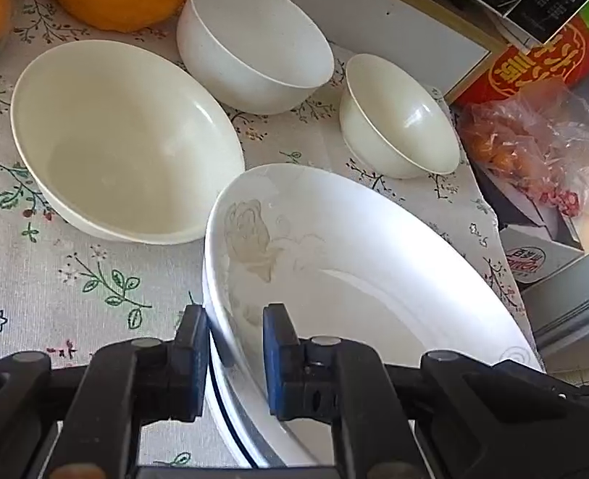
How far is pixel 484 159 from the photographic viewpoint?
0.708m

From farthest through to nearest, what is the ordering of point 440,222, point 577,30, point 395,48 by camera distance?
1. point 577,30
2. point 395,48
3. point 440,222

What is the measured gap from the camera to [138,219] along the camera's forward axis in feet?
0.839

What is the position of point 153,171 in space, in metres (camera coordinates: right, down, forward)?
(-0.073, -0.035, 0.274)

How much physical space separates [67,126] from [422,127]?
0.932 feet

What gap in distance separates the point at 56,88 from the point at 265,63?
0.181 m

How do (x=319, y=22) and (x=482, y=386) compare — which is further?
(x=319, y=22)

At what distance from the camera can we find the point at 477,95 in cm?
75.7

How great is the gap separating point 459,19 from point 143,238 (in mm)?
437

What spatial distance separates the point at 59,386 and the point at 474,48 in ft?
1.863

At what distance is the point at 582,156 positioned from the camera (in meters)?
0.668

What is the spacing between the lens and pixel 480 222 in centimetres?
44.8

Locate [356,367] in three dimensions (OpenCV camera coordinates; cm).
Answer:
(1.1, 2.3, 9.5)

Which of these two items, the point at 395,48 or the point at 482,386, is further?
the point at 395,48

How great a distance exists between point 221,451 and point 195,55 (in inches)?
8.74

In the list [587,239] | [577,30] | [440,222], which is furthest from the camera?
[587,239]

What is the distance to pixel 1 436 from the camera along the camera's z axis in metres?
0.066

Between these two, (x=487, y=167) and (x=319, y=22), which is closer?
(x=319, y=22)

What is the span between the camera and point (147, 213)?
0.261m

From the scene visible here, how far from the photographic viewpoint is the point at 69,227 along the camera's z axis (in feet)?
0.769

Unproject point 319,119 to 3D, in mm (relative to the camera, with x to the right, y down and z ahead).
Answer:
(20, -89, 395)

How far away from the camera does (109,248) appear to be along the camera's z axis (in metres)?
0.242

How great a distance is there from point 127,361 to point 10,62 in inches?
9.14
